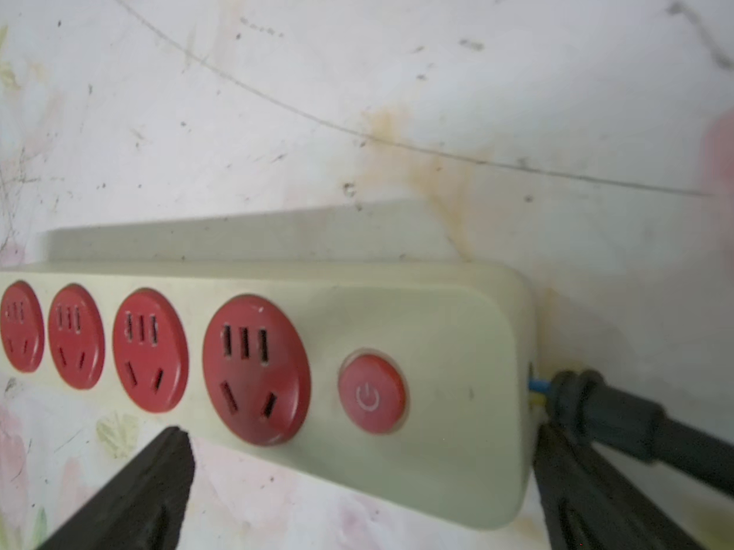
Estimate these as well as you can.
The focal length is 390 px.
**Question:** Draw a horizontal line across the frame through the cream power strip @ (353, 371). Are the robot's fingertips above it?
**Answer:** no

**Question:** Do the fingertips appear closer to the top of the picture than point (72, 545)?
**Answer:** yes

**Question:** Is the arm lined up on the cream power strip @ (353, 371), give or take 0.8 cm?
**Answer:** no

